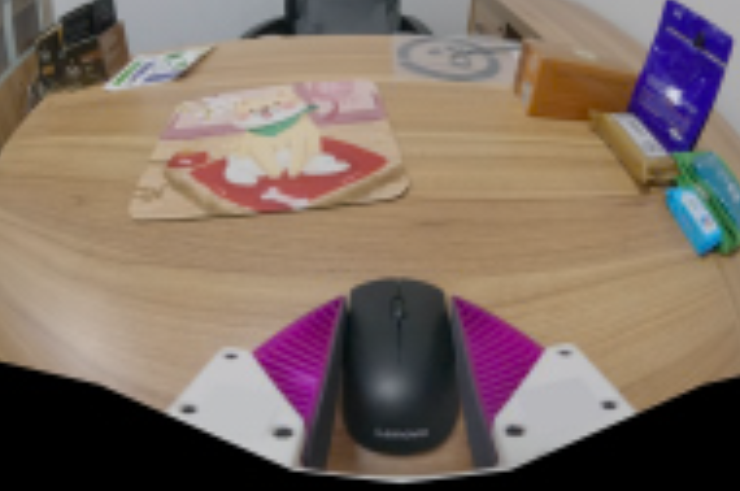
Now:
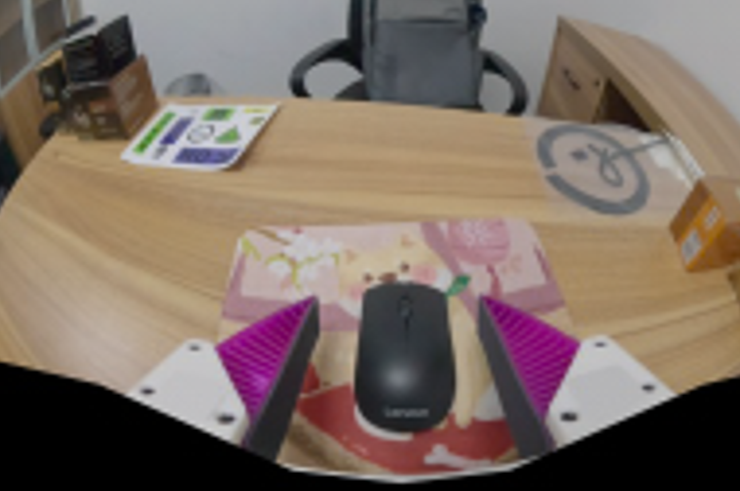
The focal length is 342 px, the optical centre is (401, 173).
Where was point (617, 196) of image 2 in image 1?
[462, 71]
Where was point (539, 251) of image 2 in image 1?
[375, 93]
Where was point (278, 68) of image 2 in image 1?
hidden
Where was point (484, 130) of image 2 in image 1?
[360, 42]
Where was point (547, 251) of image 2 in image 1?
[383, 95]
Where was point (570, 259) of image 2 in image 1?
[402, 98]
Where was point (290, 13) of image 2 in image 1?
[239, 3]
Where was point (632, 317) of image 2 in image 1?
[454, 131]
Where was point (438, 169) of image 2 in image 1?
[316, 62]
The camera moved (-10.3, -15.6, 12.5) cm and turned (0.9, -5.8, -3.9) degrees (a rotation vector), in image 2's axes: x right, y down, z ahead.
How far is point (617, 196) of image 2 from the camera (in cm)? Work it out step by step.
Same point in image 1: (462, 71)
Lens distortion: too large to triangulate
Depth: about 33.1 cm
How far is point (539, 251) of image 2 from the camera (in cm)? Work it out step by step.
Same point in image 1: (375, 93)
Lens distortion: too large to triangulate
Depth: about 27.3 cm
